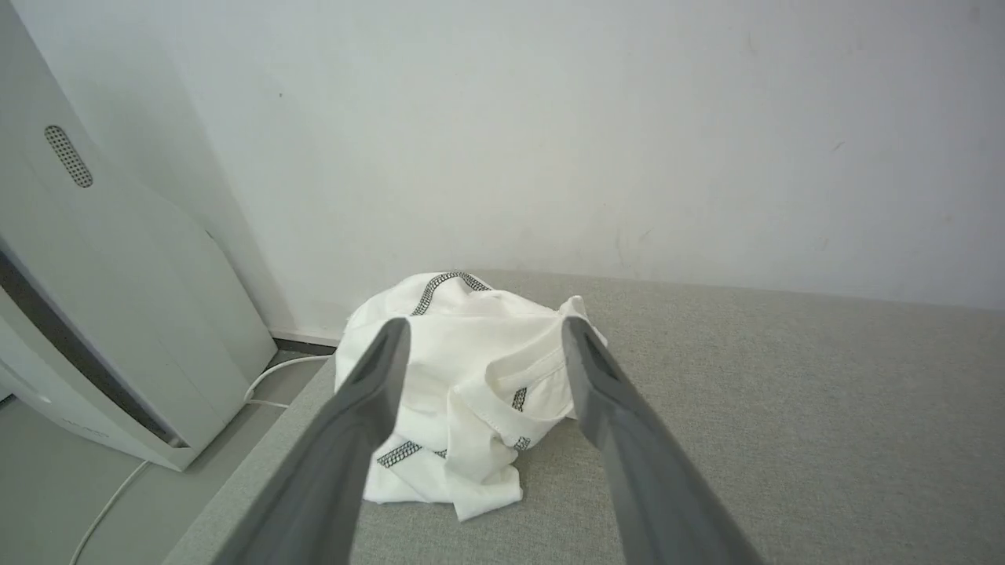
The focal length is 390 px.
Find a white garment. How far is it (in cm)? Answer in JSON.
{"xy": [487, 395], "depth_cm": 21.2}
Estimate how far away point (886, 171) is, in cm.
43.6
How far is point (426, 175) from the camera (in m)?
0.611
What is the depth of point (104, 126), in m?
0.749
